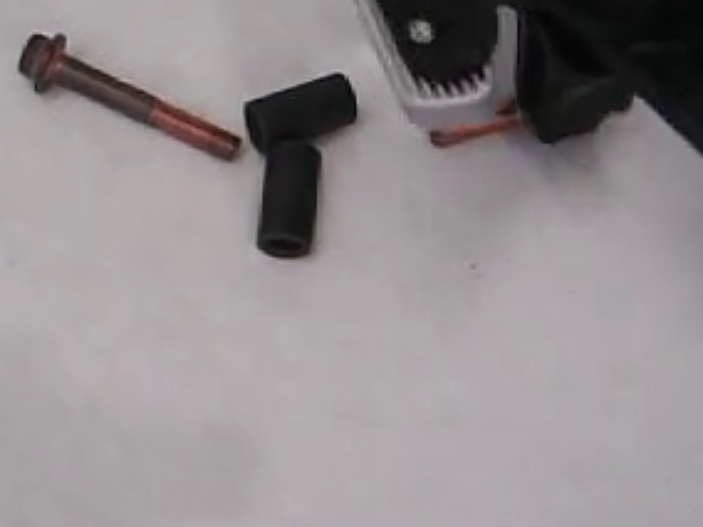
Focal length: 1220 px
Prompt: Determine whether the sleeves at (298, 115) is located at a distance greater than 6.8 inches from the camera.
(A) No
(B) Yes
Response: B

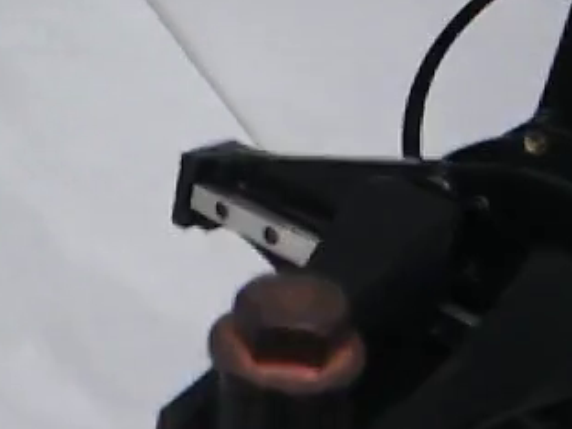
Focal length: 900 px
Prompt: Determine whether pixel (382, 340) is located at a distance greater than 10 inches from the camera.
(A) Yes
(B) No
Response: B

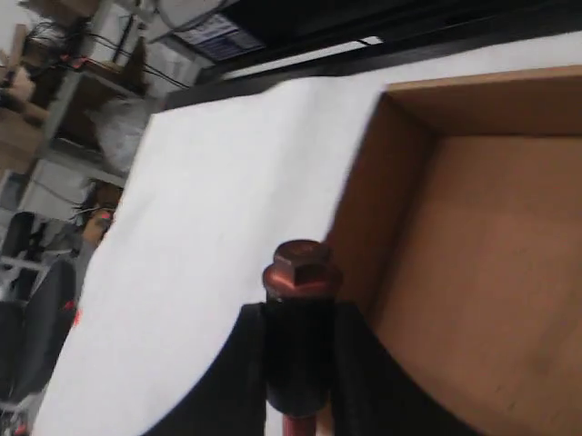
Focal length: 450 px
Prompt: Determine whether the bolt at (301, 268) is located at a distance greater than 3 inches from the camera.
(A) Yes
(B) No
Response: A

